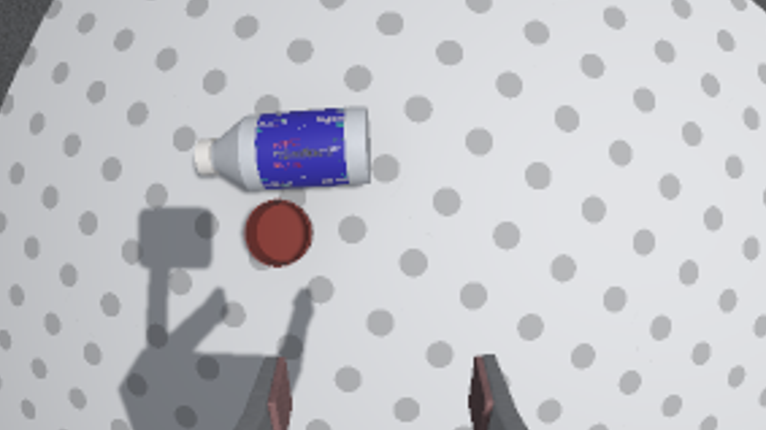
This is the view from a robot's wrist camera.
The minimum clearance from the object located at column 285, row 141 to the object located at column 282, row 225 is 8 millimeters.
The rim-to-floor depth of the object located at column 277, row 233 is 23 millimeters.
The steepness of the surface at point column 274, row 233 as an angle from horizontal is 1°.
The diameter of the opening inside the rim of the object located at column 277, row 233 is 52 millimeters.
